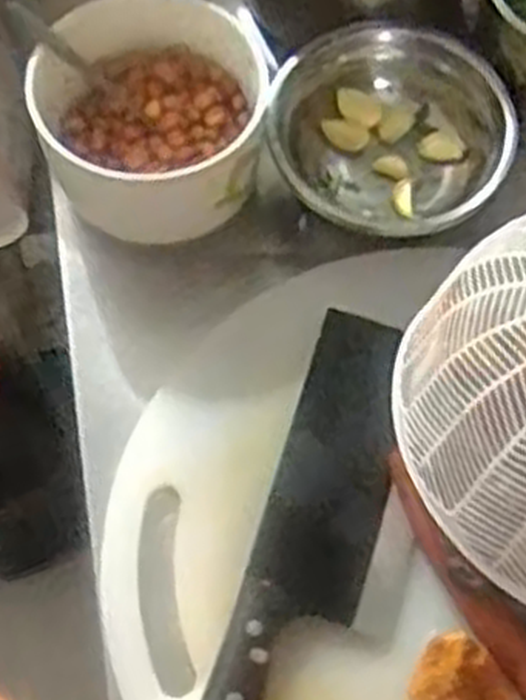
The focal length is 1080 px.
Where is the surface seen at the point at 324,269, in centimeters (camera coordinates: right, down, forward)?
(3.9, -4.9, 67.0)

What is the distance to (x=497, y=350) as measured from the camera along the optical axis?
1.702 feet

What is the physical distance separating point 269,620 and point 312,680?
0.038m

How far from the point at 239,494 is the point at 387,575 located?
94 millimetres

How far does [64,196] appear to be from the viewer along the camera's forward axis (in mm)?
703

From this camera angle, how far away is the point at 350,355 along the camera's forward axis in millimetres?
640

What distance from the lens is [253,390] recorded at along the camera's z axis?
637 mm

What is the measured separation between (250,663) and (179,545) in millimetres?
81

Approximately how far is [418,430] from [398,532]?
67 mm

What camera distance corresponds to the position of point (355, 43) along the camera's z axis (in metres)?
0.707

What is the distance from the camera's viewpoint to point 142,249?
68.7 centimetres

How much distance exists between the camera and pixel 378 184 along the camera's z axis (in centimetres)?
71.7

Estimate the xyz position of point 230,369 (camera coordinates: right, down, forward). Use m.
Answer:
(-0.019, 0.012, 0.644)

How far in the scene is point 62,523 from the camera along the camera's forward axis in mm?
1315

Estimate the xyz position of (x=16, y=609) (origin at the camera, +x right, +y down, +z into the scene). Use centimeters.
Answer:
(-31.0, 33.0, 137.4)

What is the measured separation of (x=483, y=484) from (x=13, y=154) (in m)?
0.671

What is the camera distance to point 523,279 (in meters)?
0.536
